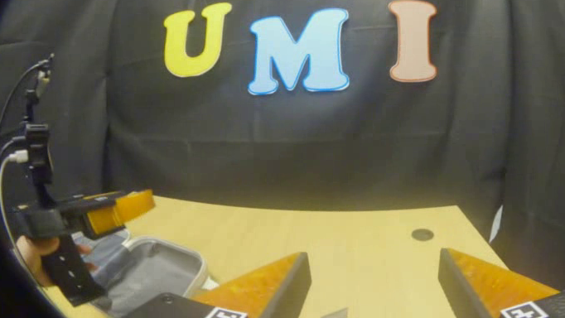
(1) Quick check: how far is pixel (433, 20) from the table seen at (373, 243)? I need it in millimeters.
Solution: Approximately 753 millimeters.
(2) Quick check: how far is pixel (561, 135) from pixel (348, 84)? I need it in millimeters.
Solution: Approximately 644 millimeters.
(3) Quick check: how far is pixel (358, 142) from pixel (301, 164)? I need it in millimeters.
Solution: Approximately 198 millimeters.
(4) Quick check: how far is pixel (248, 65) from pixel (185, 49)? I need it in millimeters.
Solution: Approximately 301 millimeters.
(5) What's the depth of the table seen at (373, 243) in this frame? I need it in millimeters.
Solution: The table seen at (373, 243) sits about 545 millimeters away.
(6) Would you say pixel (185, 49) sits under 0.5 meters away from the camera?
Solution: Nope.
